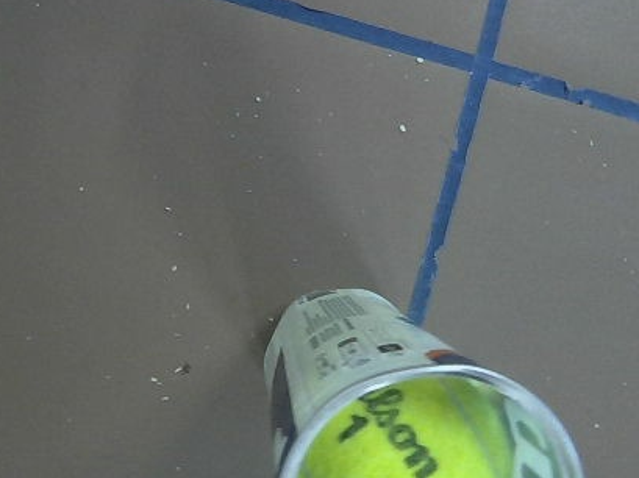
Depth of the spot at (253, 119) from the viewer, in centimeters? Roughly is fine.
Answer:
Maybe 38 centimeters.
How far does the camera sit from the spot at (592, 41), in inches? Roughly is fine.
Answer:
It's roughly 15 inches from the lens.
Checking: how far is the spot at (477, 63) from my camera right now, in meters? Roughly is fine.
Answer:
I'd say 0.39 meters.
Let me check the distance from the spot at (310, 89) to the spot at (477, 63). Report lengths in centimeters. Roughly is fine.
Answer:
Around 9 centimeters.
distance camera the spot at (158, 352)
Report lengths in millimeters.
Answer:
The spot at (158, 352) sits about 380 millimeters away.
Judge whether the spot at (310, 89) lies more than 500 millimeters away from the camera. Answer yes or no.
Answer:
no
